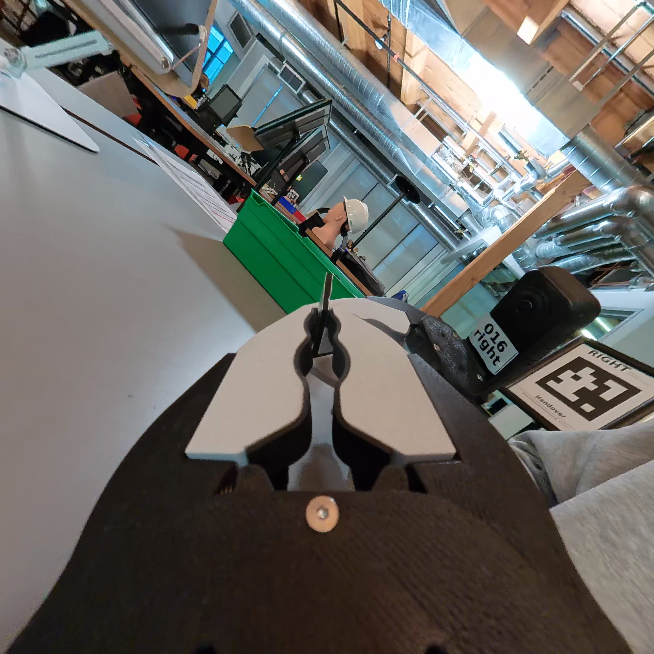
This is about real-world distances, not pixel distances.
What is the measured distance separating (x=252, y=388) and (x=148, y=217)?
1.153 ft

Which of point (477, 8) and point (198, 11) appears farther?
point (477, 8)

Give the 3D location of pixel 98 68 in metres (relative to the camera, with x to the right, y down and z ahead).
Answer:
(-2.105, -2.388, 2.533)

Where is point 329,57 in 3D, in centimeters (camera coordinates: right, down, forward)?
(4.6, -433.4, 440.5)

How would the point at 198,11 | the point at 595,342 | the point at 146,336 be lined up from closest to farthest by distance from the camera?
the point at 146,336, the point at 198,11, the point at 595,342

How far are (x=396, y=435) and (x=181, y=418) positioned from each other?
0.056 m

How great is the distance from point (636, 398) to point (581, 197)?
3213mm

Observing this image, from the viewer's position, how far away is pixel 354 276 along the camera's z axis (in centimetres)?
187.8

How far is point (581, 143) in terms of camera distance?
2.082m

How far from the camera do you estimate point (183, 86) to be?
0.366 meters

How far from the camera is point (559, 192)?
2550 millimetres

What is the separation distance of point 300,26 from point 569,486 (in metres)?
6.459

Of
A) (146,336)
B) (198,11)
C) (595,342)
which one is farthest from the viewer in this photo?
(595,342)

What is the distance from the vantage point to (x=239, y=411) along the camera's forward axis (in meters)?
0.074

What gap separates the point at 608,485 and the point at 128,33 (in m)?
0.609

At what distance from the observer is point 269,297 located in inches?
17.77

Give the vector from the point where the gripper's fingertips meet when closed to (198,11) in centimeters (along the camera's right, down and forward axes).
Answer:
(-15.9, -38.5, 19.9)

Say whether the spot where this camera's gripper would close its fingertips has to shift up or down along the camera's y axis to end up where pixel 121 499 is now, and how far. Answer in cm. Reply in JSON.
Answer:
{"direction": "down", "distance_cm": 4.4}

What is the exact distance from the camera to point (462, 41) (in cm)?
211.0

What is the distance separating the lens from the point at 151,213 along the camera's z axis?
0.345 metres

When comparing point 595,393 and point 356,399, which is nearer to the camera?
point 356,399

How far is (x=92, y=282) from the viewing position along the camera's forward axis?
0.188 meters

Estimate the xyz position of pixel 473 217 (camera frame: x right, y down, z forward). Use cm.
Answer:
(262.2, -196.9, 491.7)

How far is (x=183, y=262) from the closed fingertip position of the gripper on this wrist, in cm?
24.3

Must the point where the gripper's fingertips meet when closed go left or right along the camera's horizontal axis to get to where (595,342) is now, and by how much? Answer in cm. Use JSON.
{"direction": "right", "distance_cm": 79.1}

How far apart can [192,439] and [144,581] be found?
0.028 metres
